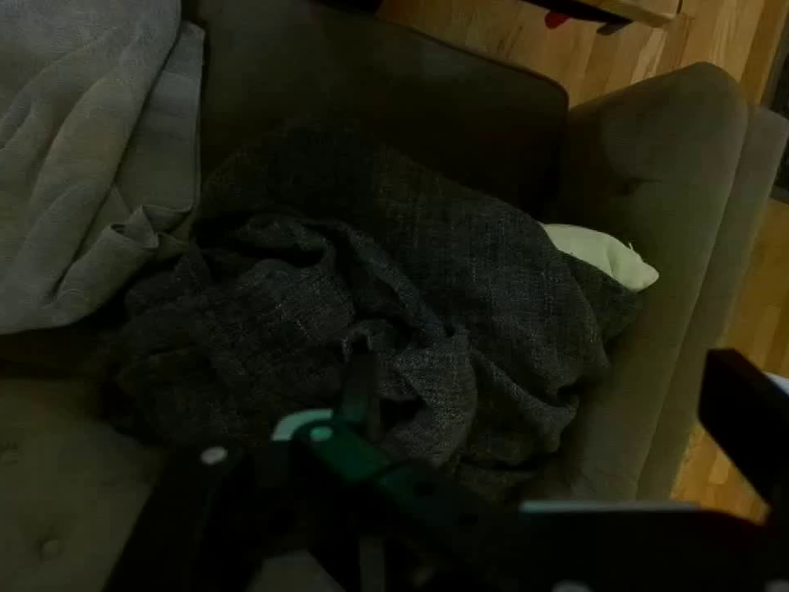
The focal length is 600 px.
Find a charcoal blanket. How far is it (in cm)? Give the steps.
Pixel: (426, 272)
Endpoints: (191, 247), (555, 452)
Size in the image = √((555 − 191)² + (452 − 247)²) = 418 px
Real size ≈ 43.8 cm
Distance = focal length × real size ÷ size in the image = 600 × 43.8 ÷ 418 = 62.9 cm
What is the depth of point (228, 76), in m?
0.746
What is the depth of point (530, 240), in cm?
62.0
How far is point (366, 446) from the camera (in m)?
0.113
